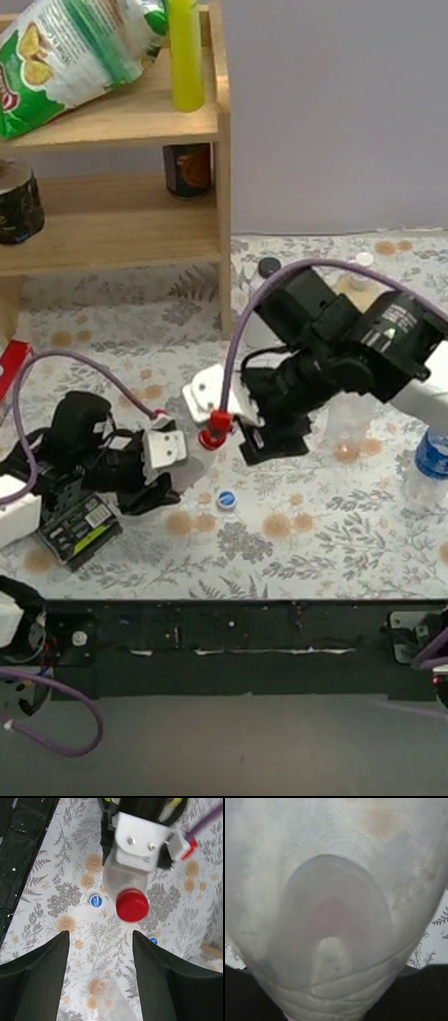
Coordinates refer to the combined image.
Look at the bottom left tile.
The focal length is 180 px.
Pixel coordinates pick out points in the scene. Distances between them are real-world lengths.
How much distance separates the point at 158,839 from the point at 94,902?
0.241 meters

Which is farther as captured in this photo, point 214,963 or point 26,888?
point 214,963

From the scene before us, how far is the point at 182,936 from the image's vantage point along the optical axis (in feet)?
1.549

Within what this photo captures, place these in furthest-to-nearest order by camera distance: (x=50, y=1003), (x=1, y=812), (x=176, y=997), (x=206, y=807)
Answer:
(x=206, y=807)
(x=1, y=812)
(x=50, y=1003)
(x=176, y=997)

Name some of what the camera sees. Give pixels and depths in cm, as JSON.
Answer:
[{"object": "red cap", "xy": [132, 904], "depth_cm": 17.8}]

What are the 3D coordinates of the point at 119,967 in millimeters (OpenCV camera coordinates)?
(18, 141, 442)

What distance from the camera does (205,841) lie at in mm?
449

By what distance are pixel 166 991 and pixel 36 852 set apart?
14.73 inches

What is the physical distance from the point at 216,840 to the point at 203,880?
10.1cm

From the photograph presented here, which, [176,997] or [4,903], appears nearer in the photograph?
[176,997]

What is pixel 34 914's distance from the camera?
0.378 metres

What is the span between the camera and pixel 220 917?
19.35 inches

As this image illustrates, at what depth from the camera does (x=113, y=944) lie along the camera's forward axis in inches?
16.95

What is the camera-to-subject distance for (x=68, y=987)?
0.419 metres

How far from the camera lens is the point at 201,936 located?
48.5 cm

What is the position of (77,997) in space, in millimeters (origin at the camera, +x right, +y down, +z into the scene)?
(-81, 210, 428)

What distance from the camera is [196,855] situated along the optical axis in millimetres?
449

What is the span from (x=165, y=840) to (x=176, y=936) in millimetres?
345
